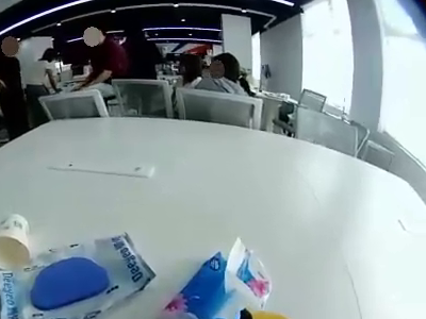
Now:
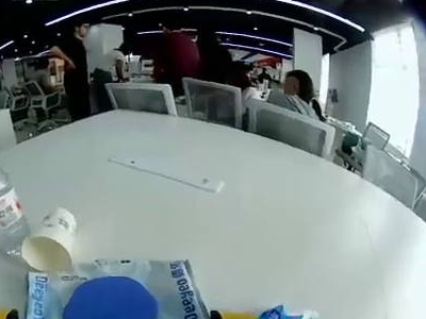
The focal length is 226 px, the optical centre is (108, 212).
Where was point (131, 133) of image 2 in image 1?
[67, 140]
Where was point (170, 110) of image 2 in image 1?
[102, 112]
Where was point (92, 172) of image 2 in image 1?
[36, 181]
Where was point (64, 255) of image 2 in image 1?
[22, 250]
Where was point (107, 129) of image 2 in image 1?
[44, 140]
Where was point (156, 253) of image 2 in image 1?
[98, 233]
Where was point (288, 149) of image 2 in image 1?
[219, 127]
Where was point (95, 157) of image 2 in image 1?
[37, 168]
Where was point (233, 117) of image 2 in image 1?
[165, 108]
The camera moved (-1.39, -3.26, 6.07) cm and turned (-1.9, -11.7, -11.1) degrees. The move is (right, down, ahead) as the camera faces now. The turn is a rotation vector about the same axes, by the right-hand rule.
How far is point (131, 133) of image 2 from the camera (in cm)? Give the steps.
Match in image 1: (67, 140)
Lens distortion: small
Corrected for the turn = (67, 140) rotated by (1.9, 11.7, 11.1) degrees = (128, 130)
Disparity in x = 128 - 131 = -3 px, too small to triangulate
Depth by eye ≈ 83.0 cm
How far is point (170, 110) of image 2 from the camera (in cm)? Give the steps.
Match in image 1: (102, 112)
Lens distortion: too large to triangulate
Depth by eye ≈ 106.9 cm
